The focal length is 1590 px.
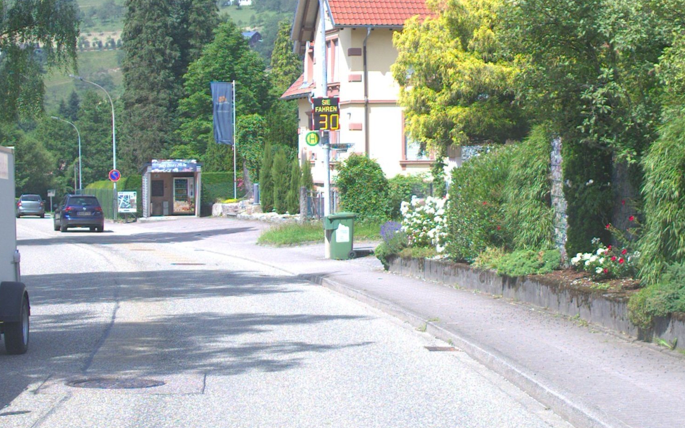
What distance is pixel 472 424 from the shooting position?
10917 millimetres

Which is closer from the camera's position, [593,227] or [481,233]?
[593,227]

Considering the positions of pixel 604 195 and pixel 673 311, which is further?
pixel 604 195

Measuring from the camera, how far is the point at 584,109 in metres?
18.2

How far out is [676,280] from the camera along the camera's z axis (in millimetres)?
15302

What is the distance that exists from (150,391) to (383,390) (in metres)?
1.86

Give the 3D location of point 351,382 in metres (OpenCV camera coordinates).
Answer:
(0.08, 1.39, 13.21)

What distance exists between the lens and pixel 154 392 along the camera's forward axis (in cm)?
1249

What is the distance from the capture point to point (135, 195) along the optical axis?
7961cm

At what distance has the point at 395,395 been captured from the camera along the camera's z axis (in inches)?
487

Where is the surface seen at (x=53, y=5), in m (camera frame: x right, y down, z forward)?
(-9.35, -6.69, 51.17)

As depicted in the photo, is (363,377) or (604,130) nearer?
(363,377)

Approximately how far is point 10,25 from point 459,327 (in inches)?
1461

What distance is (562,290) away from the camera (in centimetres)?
1866

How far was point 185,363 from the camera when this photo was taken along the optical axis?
48.1ft

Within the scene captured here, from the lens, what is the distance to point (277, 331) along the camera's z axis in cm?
1801

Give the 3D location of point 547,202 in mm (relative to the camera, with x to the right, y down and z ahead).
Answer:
(2715, -157, 21073)

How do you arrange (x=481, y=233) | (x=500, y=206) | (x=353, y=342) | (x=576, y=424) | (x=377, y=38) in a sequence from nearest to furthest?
1. (x=576, y=424)
2. (x=353, y=342)
3. (x=500, y=206)
4. (x=481, y=233)
5. (x=377, y=38)

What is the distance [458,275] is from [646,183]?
768 centimetres

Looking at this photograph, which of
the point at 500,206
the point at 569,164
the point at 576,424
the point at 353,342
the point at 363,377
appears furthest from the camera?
the point at 500,206

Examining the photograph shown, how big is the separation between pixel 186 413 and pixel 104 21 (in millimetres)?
42094

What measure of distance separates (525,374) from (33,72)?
39671mm

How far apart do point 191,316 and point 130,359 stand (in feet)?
17.1
